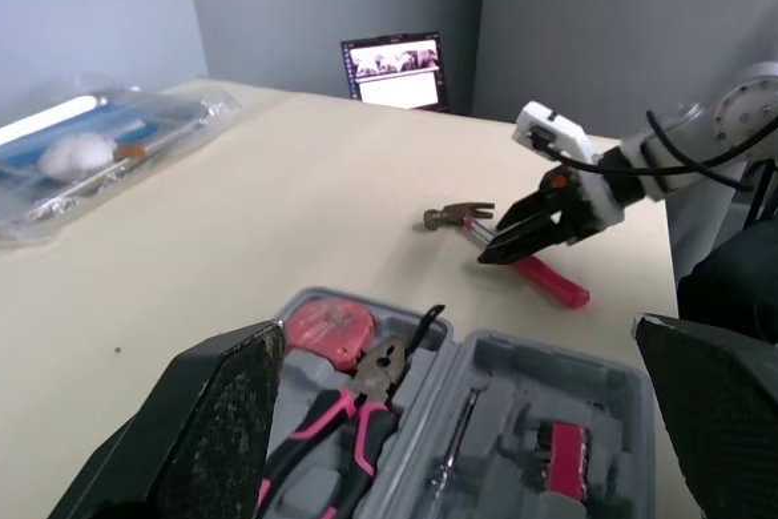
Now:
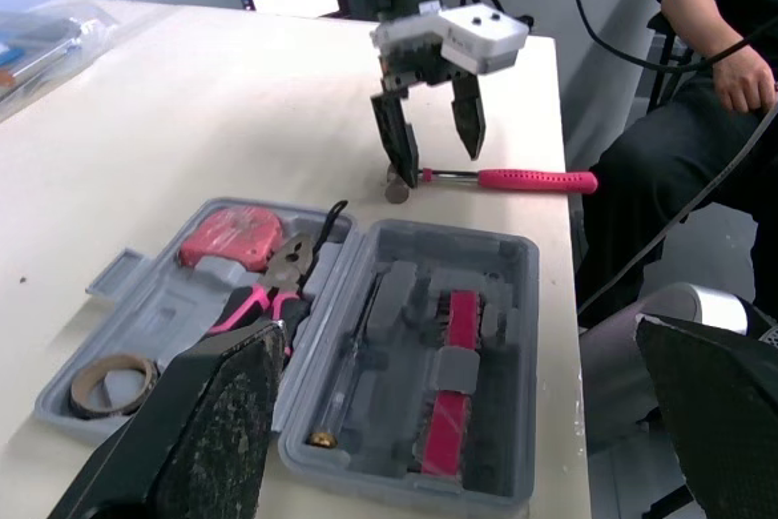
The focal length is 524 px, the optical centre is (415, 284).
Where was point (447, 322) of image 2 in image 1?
[548, 460]
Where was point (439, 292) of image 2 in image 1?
[539, 421]
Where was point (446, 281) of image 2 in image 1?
[547, 409]
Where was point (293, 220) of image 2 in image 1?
[386, 319]
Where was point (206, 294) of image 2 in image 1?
[291, 393]
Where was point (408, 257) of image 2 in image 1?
[506, 375]
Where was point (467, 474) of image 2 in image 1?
out of view
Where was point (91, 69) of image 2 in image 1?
[210, 147]
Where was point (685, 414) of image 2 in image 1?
on the gripper
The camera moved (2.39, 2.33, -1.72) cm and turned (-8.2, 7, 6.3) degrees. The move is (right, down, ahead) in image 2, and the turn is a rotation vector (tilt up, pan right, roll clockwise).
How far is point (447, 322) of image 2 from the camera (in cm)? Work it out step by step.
Match in image 1: (548, 460)
Lens distortion: small
With the camera's turn undone = (548, 460) rotated by (8.2, -7, -6.3) degrees = (492, 366)
Parallax in x = 492 − 447 = 45 px
Pixels from centre = 492 − 415 = 77 px
Depth = (focal length × move right − pixels from centre × move ahead) ÷ parallax = (524 × 2.39 − 77 × (-1.72)) ÷ 45 = (1252.36 − (-132.44)) ÷ 45 = 1384.8 ÷ 45 = 30.8 cm
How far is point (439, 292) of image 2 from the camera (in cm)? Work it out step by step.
Match in image 1: (539, 421)
Lens distortion: small
With the camera's turn undone = (539, 421) rotated by (8.2, -7, -6.3) degrees = (480, 331)
Parallax in x = 480 − 439 = 41 px
Pixels from centre = 480 − 415 = 65 px
Depth = (focal length × move right − pixels from centre × move ahead) ÷ parallax = (524 × 2.39 − 65 × (-1.72)) ÷ 41 = (1252.36 − (-111.8)) ÷ 41 = 1364.16 ÷ 41 = 33.3 cm
